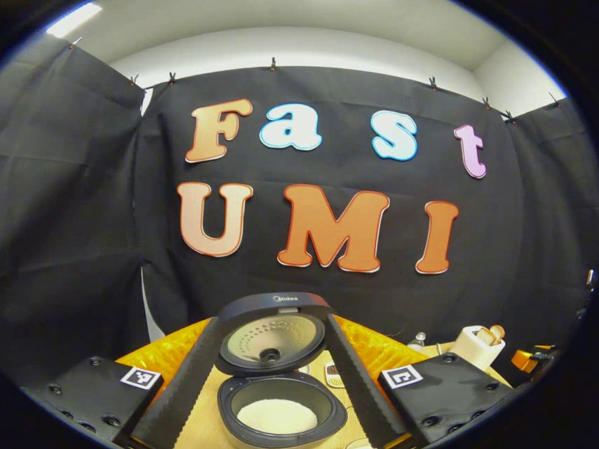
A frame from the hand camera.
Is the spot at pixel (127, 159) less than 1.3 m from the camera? yes
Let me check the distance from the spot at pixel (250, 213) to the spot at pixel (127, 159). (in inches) roughly 27.1 in
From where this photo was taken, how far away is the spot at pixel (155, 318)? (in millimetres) roughly 872 mm
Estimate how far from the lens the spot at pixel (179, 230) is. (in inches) roughly 33.3 in
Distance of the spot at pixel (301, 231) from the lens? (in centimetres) roughly 74.1 cm
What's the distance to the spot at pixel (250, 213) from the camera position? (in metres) roughly 0.770 m
